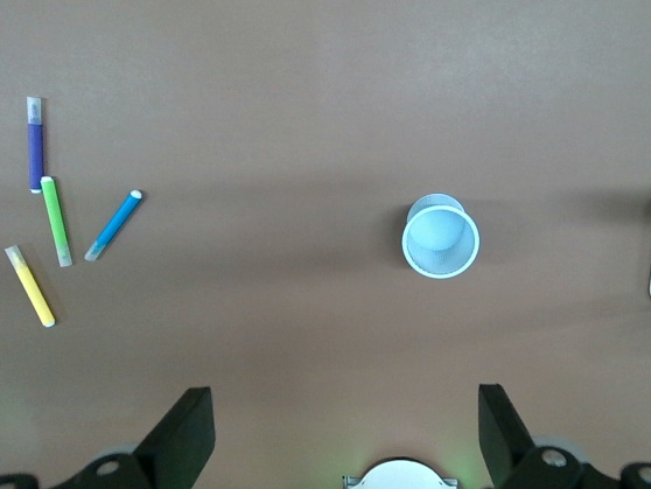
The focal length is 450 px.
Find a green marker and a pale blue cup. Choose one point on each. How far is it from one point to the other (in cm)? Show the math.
Green marker: at (48, 182), depth ≈ 62.6 cm
Pale blue cup: at (441, 237), depth ≈ 62.4 cm
Offset in the image plane ≈ 55.5 cm
Depth offset = 62.6 - 62.4 = 0.2 cm
Total distance = √(offset in the image plane² + depth offset²) = √(55.5² + 0.2²) = 55.5 cm
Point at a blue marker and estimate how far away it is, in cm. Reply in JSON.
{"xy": [123, 214], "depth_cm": 63.5}
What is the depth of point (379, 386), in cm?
69.9
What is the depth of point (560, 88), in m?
0.58
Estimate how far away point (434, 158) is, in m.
0.61
